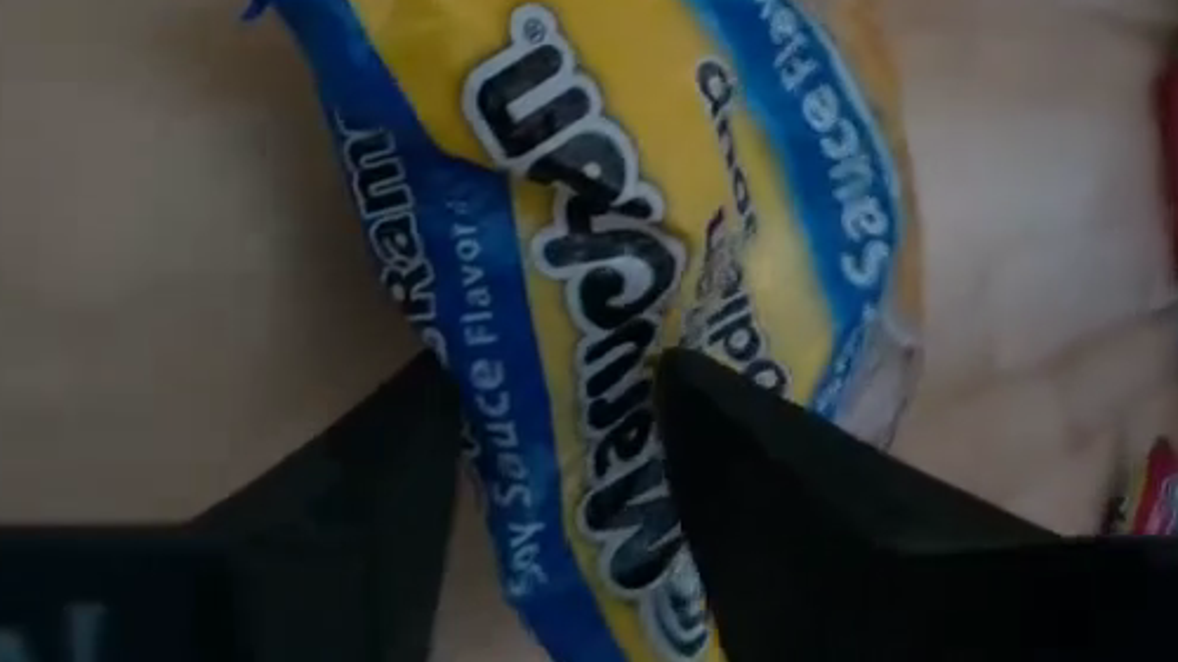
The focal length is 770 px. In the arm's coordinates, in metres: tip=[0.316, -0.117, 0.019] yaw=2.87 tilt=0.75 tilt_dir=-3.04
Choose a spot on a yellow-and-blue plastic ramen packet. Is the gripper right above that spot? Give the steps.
Yellow-and-blue plastic ramen packet: at (590, 34)
Where the gripper would land: (443, 348)
Offset right in the picture ≈ -0.011 m (as if seen from straight overhead; perspective puts the point's pixel right of the landing spot)
Offset up in the picture ≈ 0.046 m
Picture right, in the arm's axes = (cos(yaw), sin(yaw)) = (cos(2.87), sin(2.87)) = (-0.963, 0.268)
Picture up, in the arm's axes = (-sin(yaw), cos(yaw)) = (-0.268, -0.963)
Move = offset right × picture right + offset up × picture up = -0.011 × (-0.963, 0.268) + 0.046 × (-0.268, -0.963) = (-0.002, -0.047) m
New position = tip + move = (0.316, -0.117) + (-0.002, -0.047) = (0.314, -0.164) m
Distance to move = √((-0.002)² + (-0.047)²) = 0.047 m
Lined up (within 0.02 m)? 0.047 ≥ 0.02, so no
